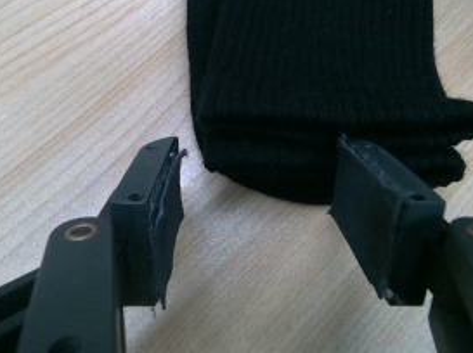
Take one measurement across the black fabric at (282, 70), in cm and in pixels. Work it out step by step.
Physical size: about 7.9 cm
Endpoints: (191, 70), (435, 70)
Apparent size = 435 - 191 = 244 px
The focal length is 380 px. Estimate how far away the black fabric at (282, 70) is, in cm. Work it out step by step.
Depth = focal length * physical size / apparent size = 380 * 7.9 / 244 = 12.3 cm
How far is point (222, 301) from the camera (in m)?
0.109
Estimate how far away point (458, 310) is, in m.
0.062
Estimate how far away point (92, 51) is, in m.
0.142
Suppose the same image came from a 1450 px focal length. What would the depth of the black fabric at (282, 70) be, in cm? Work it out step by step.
Depth = focal length * physical size / apparent size = 1450 * 7.9 / 244 = 46.9 cm
